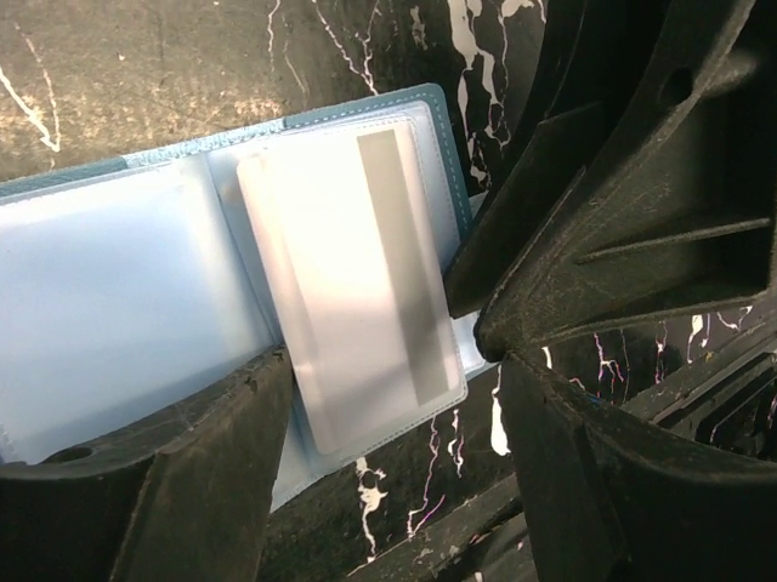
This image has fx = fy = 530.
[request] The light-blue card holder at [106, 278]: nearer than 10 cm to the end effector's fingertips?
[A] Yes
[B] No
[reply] [A] Yes
